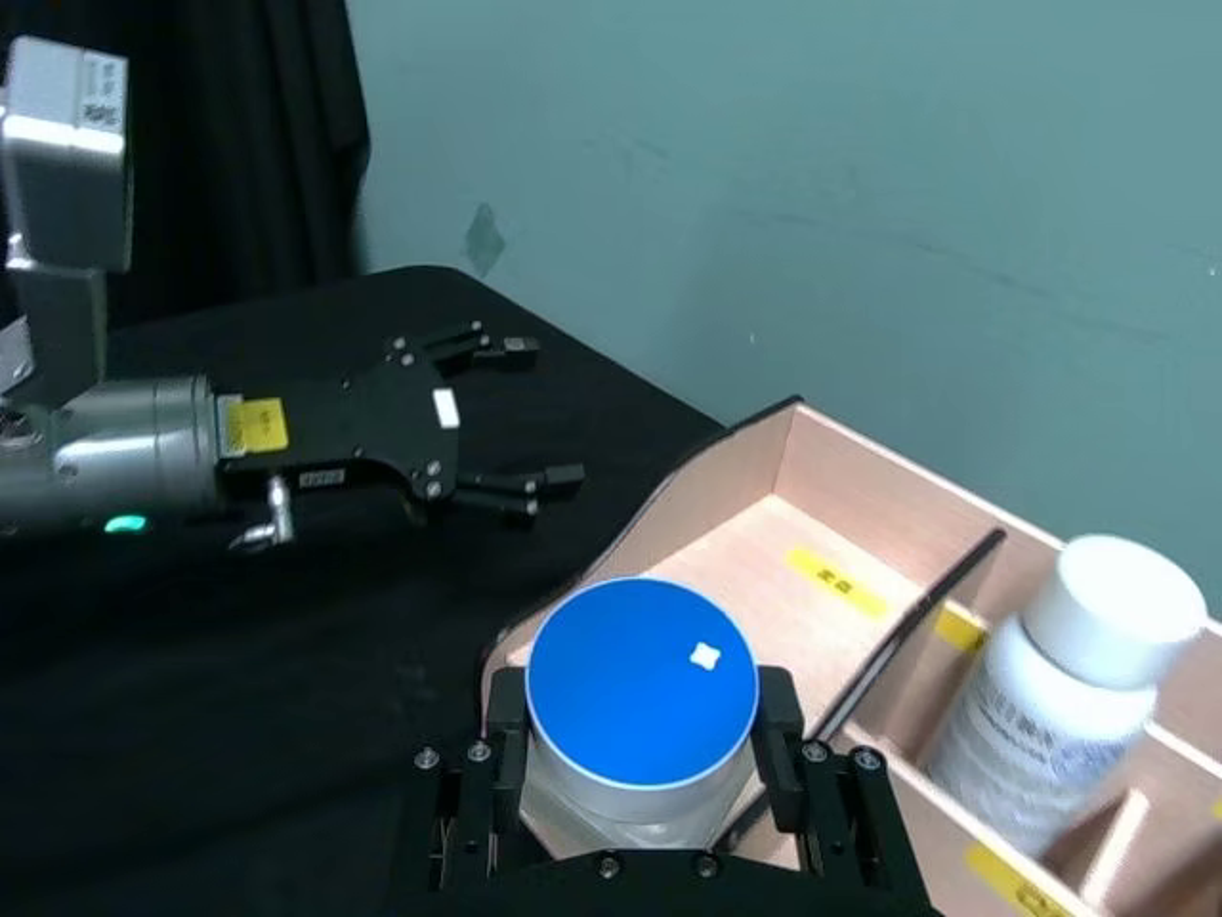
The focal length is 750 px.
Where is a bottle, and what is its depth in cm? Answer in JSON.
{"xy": [1058, 698], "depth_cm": 20.0}
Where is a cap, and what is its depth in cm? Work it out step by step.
Pixel: (1114, 616)
Opposite edges: (1075, 675), (1156, 552)
Apparent size = sqrt((1156 - 1075)^2 + (675 - 552)^2) = 147 px
True size: about 4.0 cm
Distance = focal length * true size / apparent size = 750 * 4.0 / 147 = 20.4 cm
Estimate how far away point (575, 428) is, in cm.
57.8
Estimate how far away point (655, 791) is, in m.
0.141
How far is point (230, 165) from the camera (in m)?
0.825
